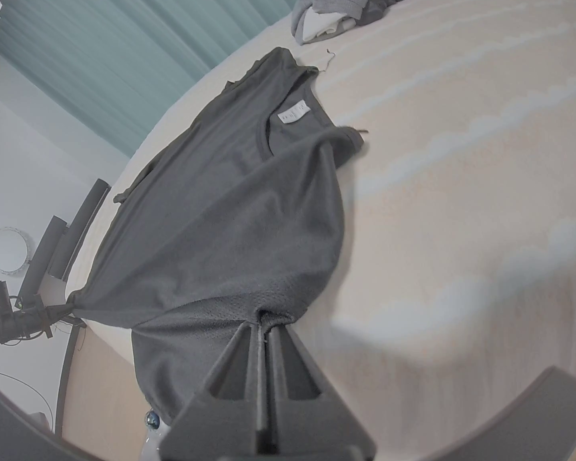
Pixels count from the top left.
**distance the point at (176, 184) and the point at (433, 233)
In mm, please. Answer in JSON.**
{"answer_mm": 304}

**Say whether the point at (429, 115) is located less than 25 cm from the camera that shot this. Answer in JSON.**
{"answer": true}

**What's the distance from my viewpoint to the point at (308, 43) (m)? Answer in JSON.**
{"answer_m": 0.299}

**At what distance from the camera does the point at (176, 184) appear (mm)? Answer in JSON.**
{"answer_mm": 272}

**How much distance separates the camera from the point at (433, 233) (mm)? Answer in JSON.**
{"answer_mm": 90}

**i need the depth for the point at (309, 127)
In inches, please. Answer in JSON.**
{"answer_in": 7.0}

